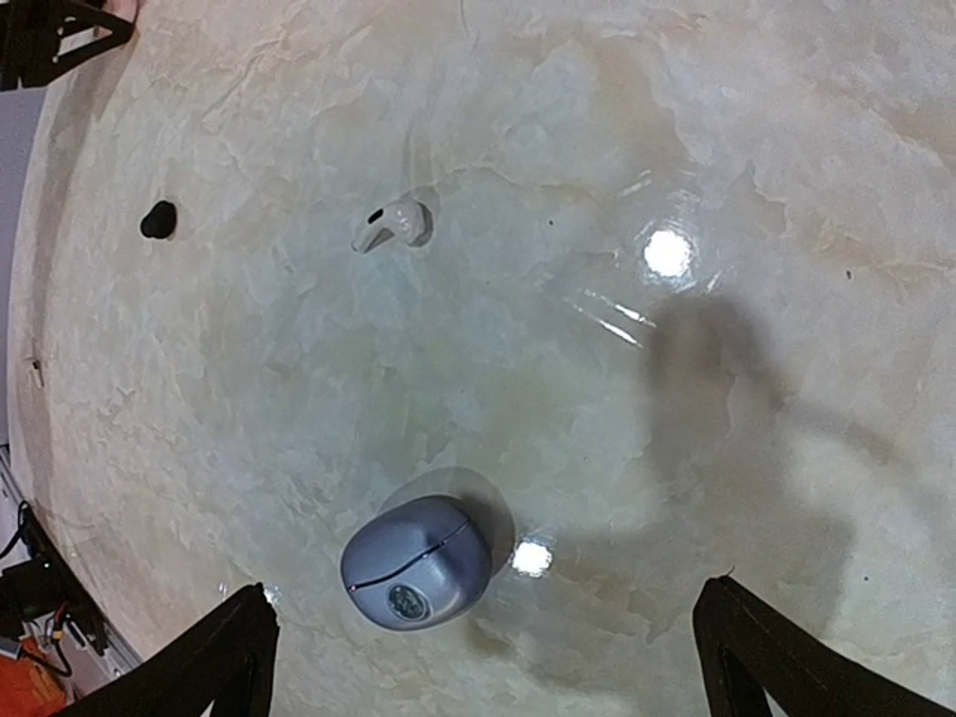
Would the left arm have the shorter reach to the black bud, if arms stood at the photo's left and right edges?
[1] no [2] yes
2
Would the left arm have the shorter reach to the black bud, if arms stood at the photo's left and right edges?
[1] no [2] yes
2
